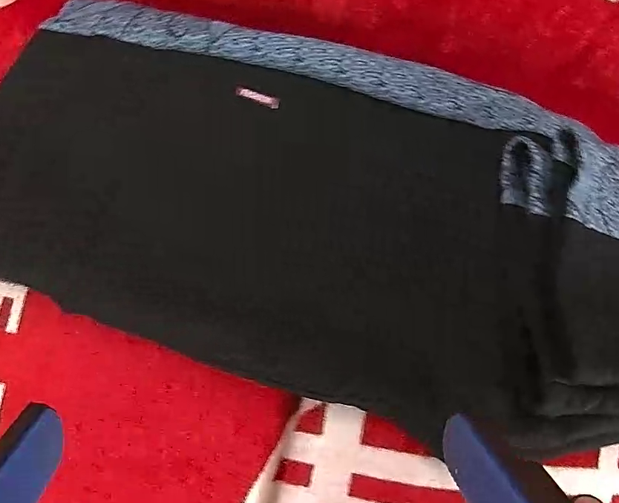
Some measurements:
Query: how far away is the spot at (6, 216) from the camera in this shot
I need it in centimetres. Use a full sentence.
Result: Seen from the camera, the spot at (6, 216) lies at a depth of 18.4 centimetres.
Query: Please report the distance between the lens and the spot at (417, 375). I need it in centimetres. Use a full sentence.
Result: Along the camera's viewing axis, the spot at (417, 375) is 20.2 centimetres out.
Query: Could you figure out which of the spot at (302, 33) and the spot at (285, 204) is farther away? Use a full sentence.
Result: From the camera's viewpoint, the farther of the spot at (302, 33) and the spot at (285, 204) is the spot at (302, 33).
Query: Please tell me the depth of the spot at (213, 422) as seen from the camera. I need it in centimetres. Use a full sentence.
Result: Relative to the camera, the spot at (213, 422) sits at a depth of 20.6 centimetres.
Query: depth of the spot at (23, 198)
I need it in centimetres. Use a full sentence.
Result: The spot at (23, 198) appears at a camera distance of 18.9 centimetres.
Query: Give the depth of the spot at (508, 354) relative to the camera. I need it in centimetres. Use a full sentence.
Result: The range from the camera to the spot at (508, 354) is 19.6 centimetres.
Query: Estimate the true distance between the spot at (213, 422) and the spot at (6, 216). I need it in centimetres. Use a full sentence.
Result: The distance of the spot at (213, 422) from the spot at (6, 216) is about 14.2 centimetres.
